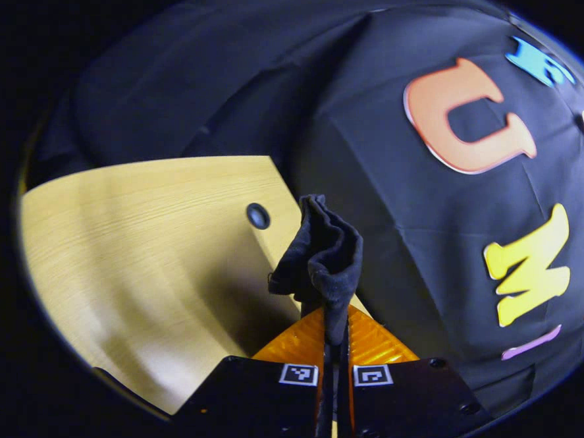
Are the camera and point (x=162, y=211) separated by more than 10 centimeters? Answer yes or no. Yes
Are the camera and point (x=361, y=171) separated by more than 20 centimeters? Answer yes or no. Yes
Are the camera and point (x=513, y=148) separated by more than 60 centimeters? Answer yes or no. No
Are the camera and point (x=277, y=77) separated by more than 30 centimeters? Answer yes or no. Yes
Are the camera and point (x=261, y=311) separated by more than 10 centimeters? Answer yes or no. Yes
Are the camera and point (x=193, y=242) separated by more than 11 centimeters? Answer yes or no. Yes
